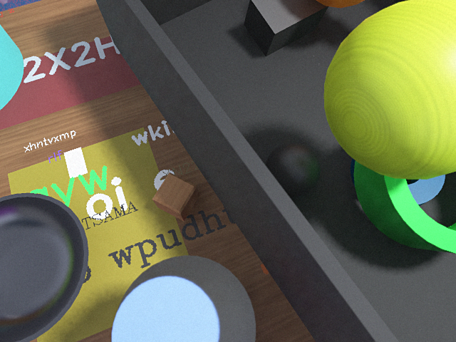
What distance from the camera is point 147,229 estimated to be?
268 millimetres

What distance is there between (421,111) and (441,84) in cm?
1.2

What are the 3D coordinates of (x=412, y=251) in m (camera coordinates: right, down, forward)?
(0.133, 0.058, 0.258)

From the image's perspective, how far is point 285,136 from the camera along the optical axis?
29.4 cm

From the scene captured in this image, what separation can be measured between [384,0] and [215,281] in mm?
339

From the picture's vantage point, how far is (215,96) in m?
0.309

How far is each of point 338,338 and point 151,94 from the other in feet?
0.734

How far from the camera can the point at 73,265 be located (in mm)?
251

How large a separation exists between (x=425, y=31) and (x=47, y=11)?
0.347 meters

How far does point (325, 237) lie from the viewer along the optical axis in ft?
0.859

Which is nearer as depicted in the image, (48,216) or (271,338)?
(271,338)

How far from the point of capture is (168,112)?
268 millimetres

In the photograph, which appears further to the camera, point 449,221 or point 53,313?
point 449,221

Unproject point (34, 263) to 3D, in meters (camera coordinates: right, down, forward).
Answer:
(-0.138, 0.066, 0.255)

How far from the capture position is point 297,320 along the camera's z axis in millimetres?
243

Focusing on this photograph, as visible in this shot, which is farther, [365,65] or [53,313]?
[53,313]

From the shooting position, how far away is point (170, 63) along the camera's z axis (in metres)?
0.179

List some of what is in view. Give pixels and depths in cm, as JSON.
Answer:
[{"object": "cube", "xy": [176, 197], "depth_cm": 25.3}]
